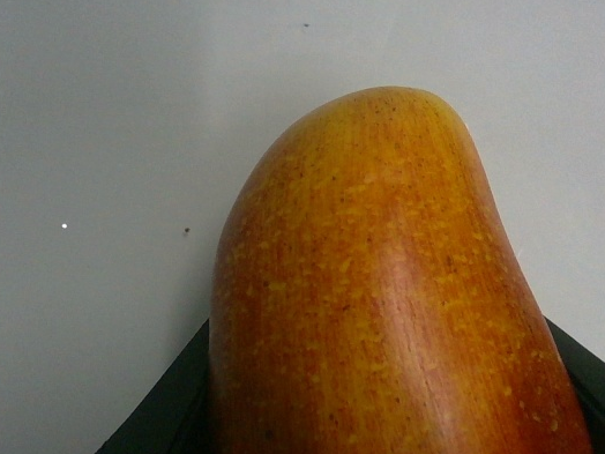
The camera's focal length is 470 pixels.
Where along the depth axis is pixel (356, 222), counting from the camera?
6.4 centimetres
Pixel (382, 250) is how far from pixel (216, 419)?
3.5 centimetres
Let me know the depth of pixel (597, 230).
12.3 centimetres
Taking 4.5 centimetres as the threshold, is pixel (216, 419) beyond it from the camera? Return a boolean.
true
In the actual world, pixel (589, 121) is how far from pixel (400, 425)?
12.2 centimetres
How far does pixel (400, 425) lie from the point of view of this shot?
5.6 centimetres
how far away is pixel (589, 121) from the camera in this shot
13.4 centimetres
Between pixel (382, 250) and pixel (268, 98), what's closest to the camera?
pixel (382, 250)
